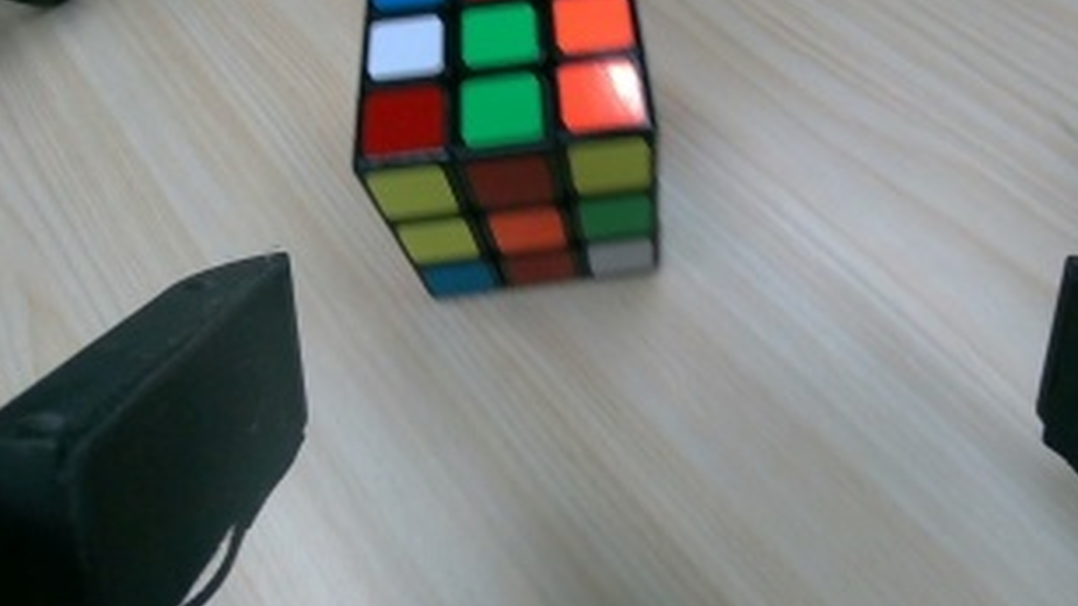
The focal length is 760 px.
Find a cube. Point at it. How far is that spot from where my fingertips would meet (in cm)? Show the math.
Where the fingertips would meet: pixel (660, 271), depth ~ 11.2 cm
Cube: pixel (505, 103), depth ~ 14.0 cm
Forward = object depth - fingertip depth = 14.0 - 11.2 = 2.8 cm
Right of the fingertips ~ -2.6 cm
Down from the fingertips ~ -2.9 cm
Distance = sqrt(forward**2 + right**2 + down**2) = sqrt(2.8**2 + (-2.6)**2 + (-2.9)**2) = 4.8 cm
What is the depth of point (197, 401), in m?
0.065
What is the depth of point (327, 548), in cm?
15.7
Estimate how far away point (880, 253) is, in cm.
18.4
